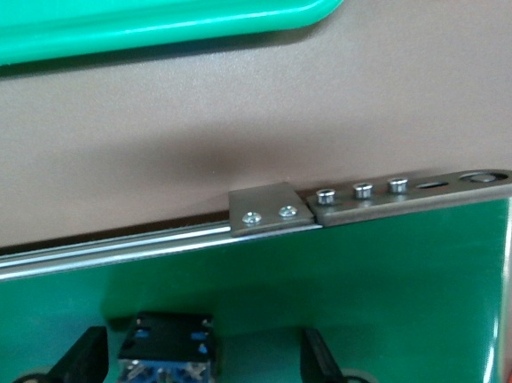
Query: For the green tray at 2,31, what's the left/right correction for the gripper? Reply in plain English.
Result: Lining my fingers up with the green tray at 2,31 takes a sideways move of 101mm left.
Query: Tell me how much farther the gripper must advance to line up with the green tray at 2,31. Reply in plain English.
Result: The forward offset of the green tray at 2,31 from the gripper's fingertips along the tool axis is 21mm.
